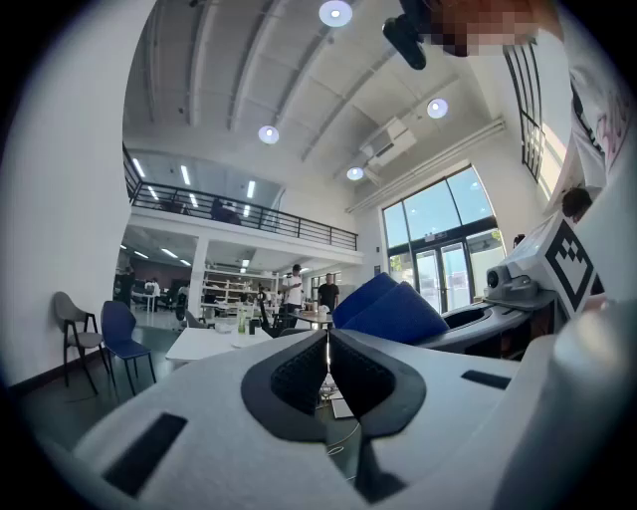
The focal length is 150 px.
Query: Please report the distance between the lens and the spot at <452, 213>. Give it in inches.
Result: Approximately 135.0 inches.
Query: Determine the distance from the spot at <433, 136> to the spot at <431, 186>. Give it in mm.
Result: Approximately 1613 millimeters.
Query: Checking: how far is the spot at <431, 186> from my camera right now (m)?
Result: Approximately 4.031 meters.
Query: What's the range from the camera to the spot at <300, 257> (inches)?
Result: Approximately 205.0 inches.
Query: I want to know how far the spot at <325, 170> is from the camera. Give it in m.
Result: Approximately 5.783 meters.
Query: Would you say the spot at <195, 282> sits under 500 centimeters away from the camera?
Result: Yes.
